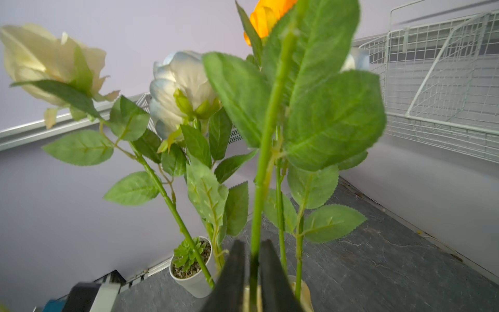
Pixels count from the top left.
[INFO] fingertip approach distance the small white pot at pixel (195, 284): 134 millimetres
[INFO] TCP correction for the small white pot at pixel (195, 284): 110 millimetres left, 279 millimetres down
